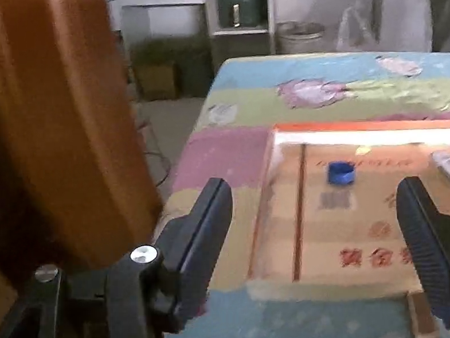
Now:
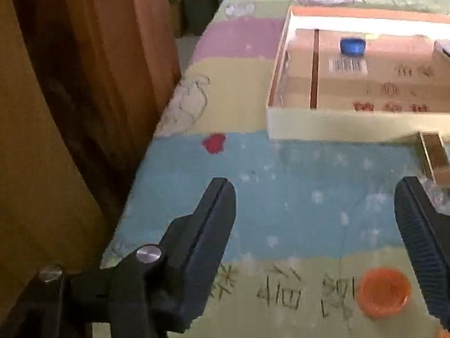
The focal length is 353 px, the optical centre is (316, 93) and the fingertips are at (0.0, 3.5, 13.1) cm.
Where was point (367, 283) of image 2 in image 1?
out of view
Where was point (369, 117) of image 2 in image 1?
[355, 276]
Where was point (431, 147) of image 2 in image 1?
[418, 309]
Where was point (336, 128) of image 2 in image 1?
[320, 292]
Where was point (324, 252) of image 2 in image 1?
out of view
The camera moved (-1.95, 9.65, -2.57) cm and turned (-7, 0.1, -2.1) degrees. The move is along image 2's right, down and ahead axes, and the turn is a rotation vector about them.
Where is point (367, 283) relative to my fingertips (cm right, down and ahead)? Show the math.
Same point in image 1: out of view, so can't triangulate
Depth ≈ 18.0 cm
Right of the camera ≈ 2.9 cm
Down from the camera ≈ 10.9 cm
Offset = (right, down, depth) − fingertips = (2.9, 10.9, 18.0) − (0.0, 3.5, 13.1) = (2.9, 7.4, 4.9) cm
If I closed now, would that point be between the fingertips? no
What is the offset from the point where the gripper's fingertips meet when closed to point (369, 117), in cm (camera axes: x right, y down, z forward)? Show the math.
Same point in image 1: (355, 276)
Lens distortion: too large to triangulate
Depth ≈ 27.9 cm
Right of the camera = (x − centre x) × depth / focal length = (369 − 316) × 27.9 / 353 = 4.2 cm
Down from the camera = (y − centre y) × depth / focal length = (117 − 93) × 27.9 / 353 = 1.9 cm
Offset = (right, down, depth) − fingertips = (4.2, 1.9, 27.9) − (0.0, 3.5, 13.1) = (4.2, -1.6, 14.8) cm
If I closed now, would that point be between the fingertips? no
